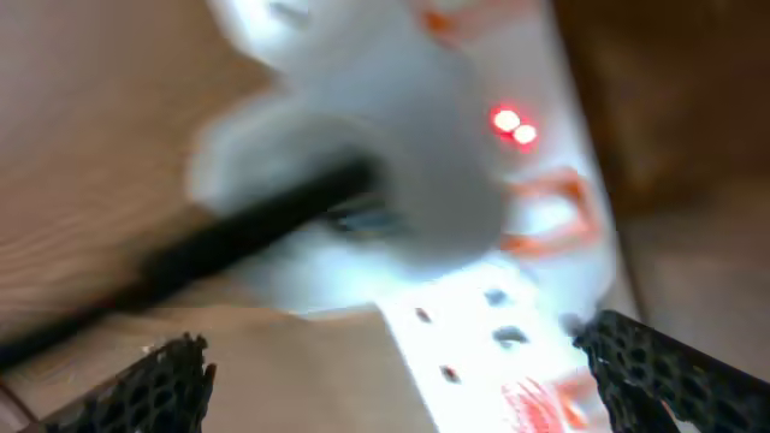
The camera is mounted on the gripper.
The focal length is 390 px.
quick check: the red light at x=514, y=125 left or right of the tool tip right
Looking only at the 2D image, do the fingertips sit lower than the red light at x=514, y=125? yes
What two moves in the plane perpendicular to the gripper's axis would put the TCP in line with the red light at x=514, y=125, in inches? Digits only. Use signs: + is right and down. 1.2, -2.1
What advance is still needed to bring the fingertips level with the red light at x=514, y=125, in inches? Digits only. 0.8
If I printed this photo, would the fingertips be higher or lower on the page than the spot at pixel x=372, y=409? higher
